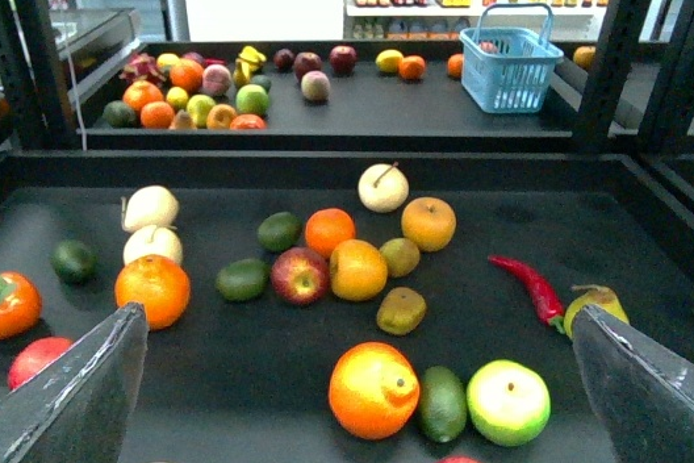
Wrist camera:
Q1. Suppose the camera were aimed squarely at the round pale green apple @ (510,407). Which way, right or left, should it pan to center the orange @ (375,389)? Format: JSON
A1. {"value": "left"}

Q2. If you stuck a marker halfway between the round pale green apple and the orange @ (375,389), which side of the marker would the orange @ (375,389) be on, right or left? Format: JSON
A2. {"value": "left"}

